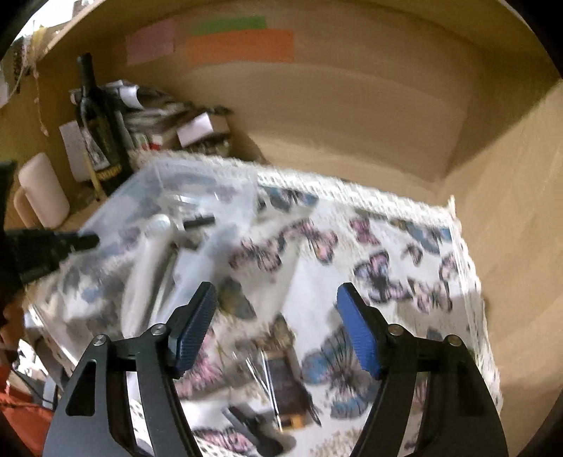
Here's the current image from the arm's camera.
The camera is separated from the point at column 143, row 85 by 33.4 cm.
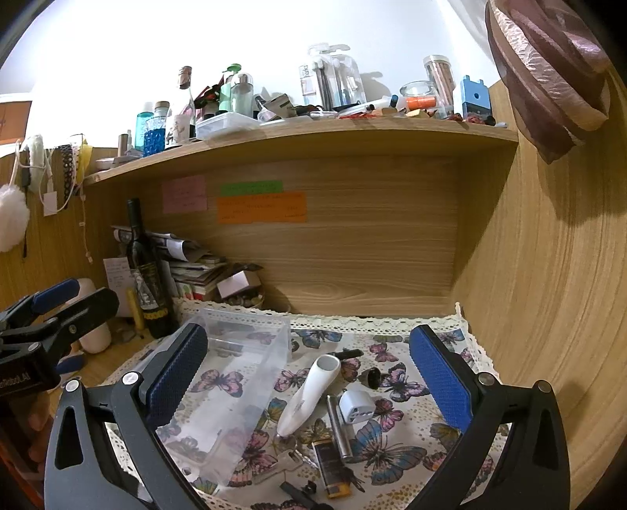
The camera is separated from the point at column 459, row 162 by 38.4 cm.
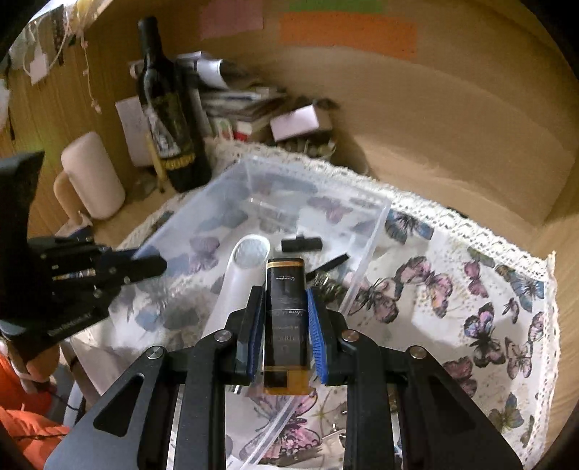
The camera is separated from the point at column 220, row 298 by 17.8 cm.
